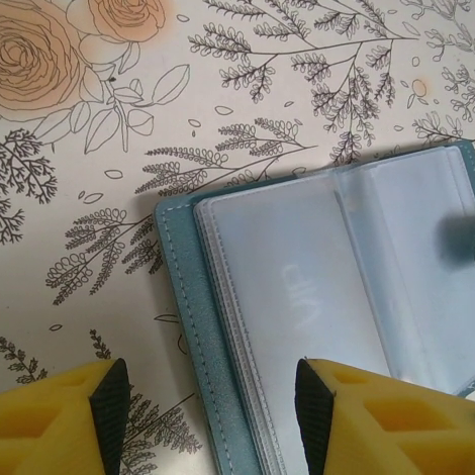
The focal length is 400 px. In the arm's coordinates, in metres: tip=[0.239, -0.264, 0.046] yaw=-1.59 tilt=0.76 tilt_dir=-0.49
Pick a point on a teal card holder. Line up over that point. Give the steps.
Teal card holder: pixel (240, 442)
Spot straight below the gripper: (174, 363)
Error right in the image ≈ 0.019 m
Error up in the image ≈ -0.024 m
Image right, in the arm's axes = (cos(yaw), sin(yaw)) = (cos(-1.59), sin(-1.59)) = (-0.019, -1.000)
Image up, in the arm's axes = (-sin(yaw), cos(yaw)) = (1.000, -0.019)
Move = error right × image right + error up × image up = 0.019 × (-0.019, -1.000) + (-0.024) × (1.000, -0.019) = (-0.024, -0.019) m
Goal = tip + move = (0.239, -0.264) + (-0.024, -0.019) = (0.215, -0.283) m
Length of the move = √((-0.024)² + (-0.019)²) = 0.031 m
Lined up to begin with (within 0.02 m)? 0.031 ≥ 0.02, so no
